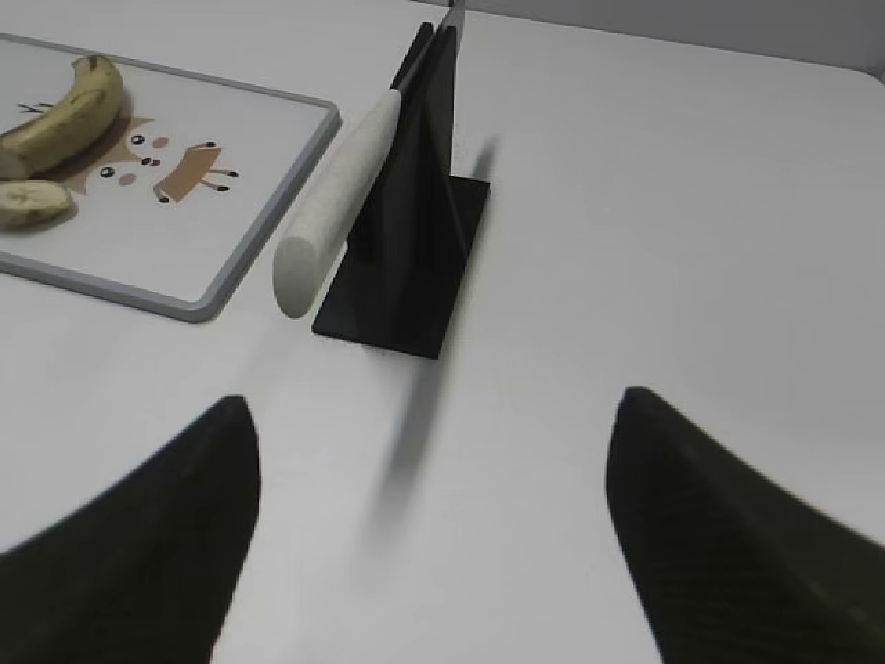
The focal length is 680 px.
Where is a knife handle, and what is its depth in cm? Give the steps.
Position in the image: (332, 206)
Endpoints: (309, 187), (359, 211)
Size in pixels = √((359 − 309)² + (211 − 187)²) = 55 px
Physical size ≈ 2.3 cm
Depth = focal length × physical size / size in pixels = 680 × 2.3 / 55 = 28.4 cm
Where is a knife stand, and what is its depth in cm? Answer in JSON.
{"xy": [408, 234], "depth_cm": 39.2}
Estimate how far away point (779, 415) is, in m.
0.39
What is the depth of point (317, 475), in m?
0.36
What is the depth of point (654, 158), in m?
0.52
